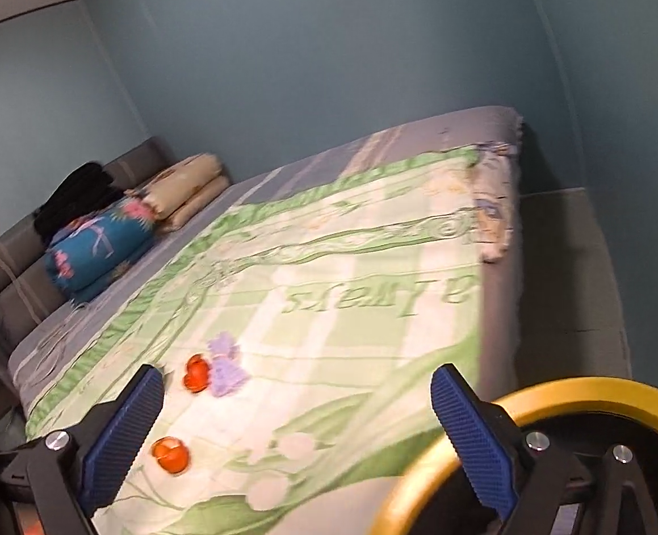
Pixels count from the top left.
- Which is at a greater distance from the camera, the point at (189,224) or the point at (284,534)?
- the point at (189,224)
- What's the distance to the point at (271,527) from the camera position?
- ~27 centimetres
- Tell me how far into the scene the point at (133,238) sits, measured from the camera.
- ~160 centimetres
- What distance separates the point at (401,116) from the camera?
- ~155 centimetres
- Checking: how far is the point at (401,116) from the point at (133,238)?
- ~148 centimetres
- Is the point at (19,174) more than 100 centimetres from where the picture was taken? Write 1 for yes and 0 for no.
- 1
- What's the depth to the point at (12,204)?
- ~151 centimetres
